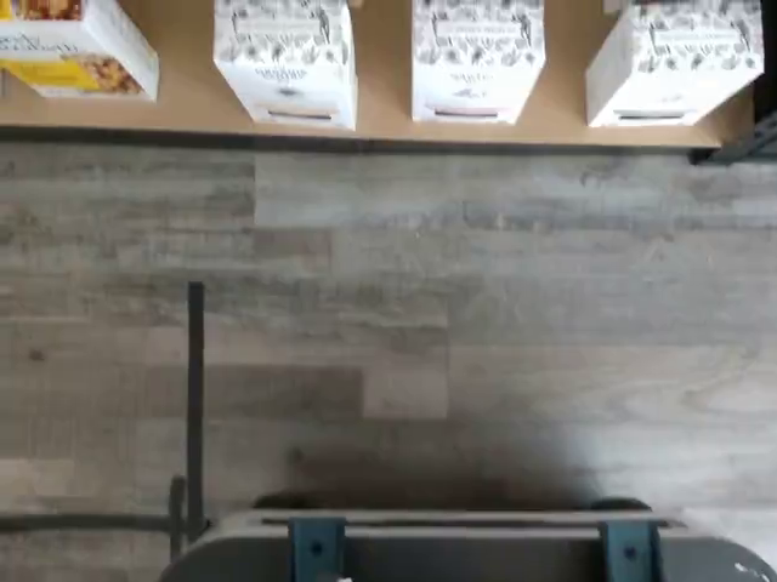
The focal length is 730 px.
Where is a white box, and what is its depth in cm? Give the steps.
Pixel: (478, 49)
Endpoints: (413, 61), (544, 61)
Size in pixels = 544 - 413 = 131 px
True size: about 12.1 cm
Depth = focal length * true size / size in pixels = 730 * 12.1 / 131 = 67.4 cm
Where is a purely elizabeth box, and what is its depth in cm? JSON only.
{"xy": [68, 47], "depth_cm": 71.1}
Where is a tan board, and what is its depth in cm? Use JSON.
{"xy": [198, 103], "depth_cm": 86.1}
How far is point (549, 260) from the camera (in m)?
0.916
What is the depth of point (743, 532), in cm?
89.1
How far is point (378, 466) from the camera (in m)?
0.902
